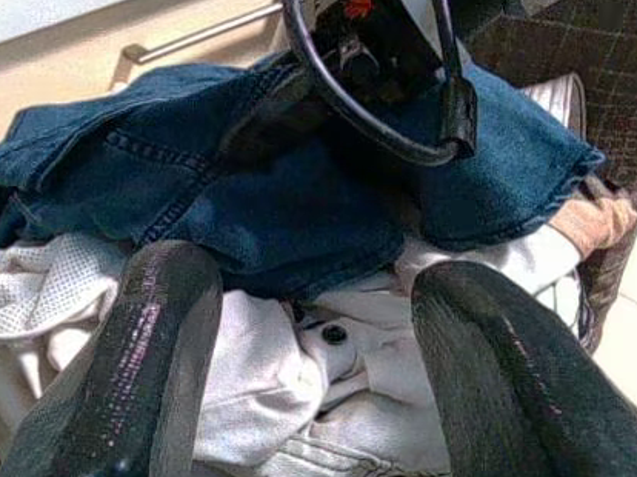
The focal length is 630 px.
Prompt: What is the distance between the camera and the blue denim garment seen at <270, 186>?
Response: The camera is 0.297 m from the blue denim garment seen at <270, 186>.

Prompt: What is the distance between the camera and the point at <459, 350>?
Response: The camera is 0.088 m from the point at <459, 350>.

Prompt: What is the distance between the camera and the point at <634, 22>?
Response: The camera is 0.435 m from the point at <634, 22>.

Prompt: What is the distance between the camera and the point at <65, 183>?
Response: The camera is 0.319 m from the point at <65, 183>.

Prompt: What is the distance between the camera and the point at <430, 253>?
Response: The camera is 0.305 m from the point at <430, 253>.

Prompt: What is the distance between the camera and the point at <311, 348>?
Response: The camera is 0.278 m from the point at <311, 348>.

